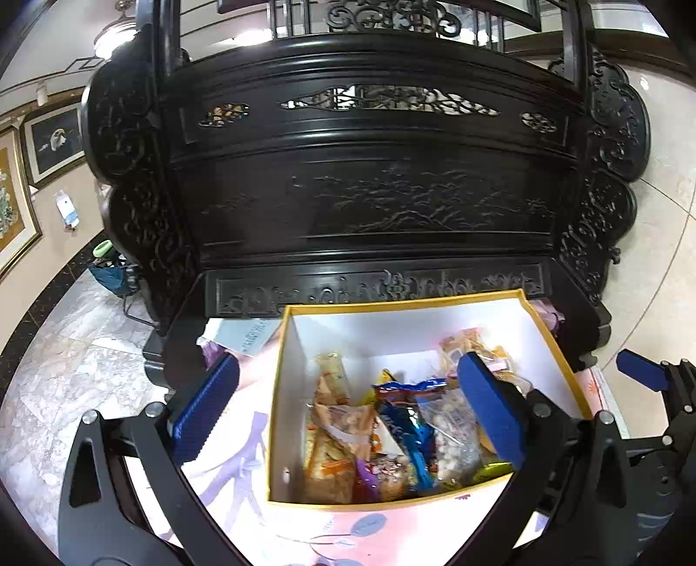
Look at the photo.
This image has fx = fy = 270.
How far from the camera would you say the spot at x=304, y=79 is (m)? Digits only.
0.249
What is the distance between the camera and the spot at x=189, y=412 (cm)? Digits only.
7.0
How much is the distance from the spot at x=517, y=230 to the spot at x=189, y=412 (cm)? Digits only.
47.3
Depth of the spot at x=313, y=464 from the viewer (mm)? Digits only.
234
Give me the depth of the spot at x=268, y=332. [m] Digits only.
0.437
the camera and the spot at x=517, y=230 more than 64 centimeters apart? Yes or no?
No
